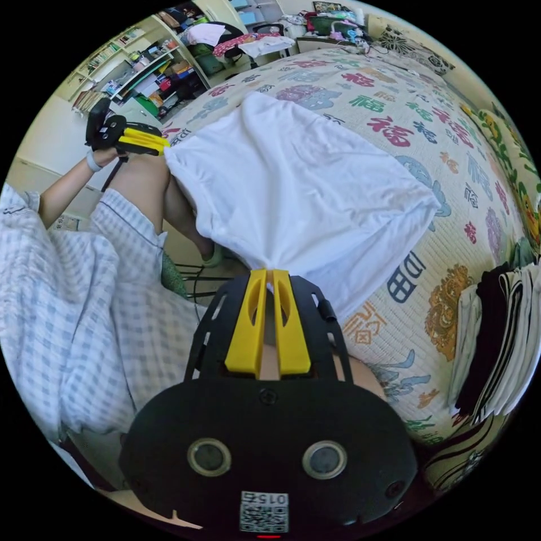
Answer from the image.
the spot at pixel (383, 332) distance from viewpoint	23.9 cm
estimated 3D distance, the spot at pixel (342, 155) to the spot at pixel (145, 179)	54.3 cm
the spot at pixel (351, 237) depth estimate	24.9 cm
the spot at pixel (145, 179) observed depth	34.4 cm
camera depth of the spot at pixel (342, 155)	28.5 cm
